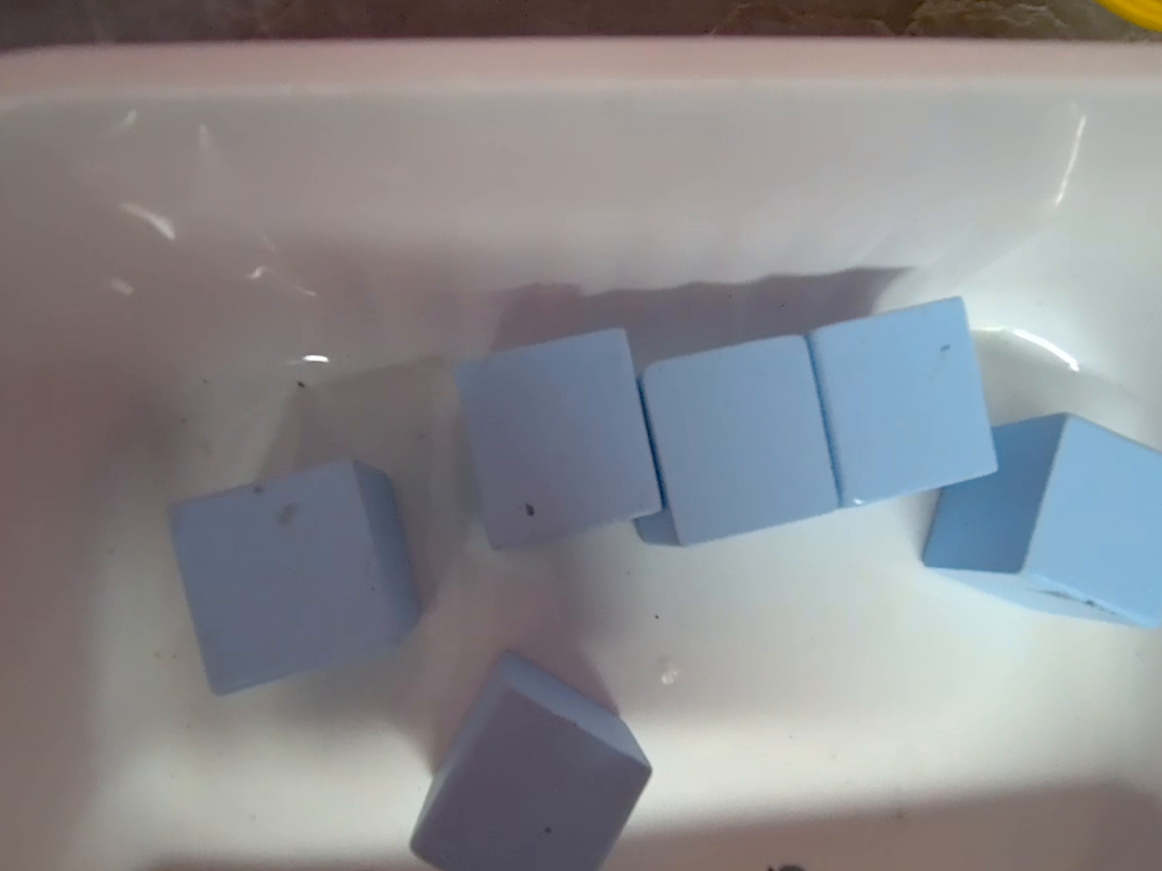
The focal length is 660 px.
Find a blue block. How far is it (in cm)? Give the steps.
Location: (528, 791)
Edges: (450, 747), (617, 841)
Apparent size = √((617 − 450)² + (841 − 747)²) = 192 px
Physical size ≈ 3.1 cm
Distance = focal length × physical size / apparent size = 660 × 3.1 / 192 = 10.7 cm
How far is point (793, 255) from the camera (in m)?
0.116
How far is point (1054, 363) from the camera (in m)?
0.149
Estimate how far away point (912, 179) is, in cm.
9.9
